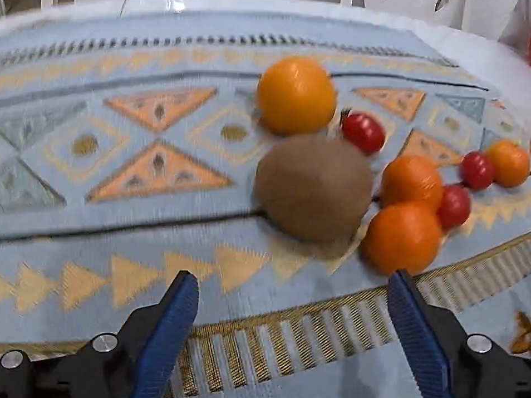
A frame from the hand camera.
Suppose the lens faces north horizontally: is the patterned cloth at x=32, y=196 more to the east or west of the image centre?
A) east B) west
B
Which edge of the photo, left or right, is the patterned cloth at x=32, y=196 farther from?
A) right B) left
A
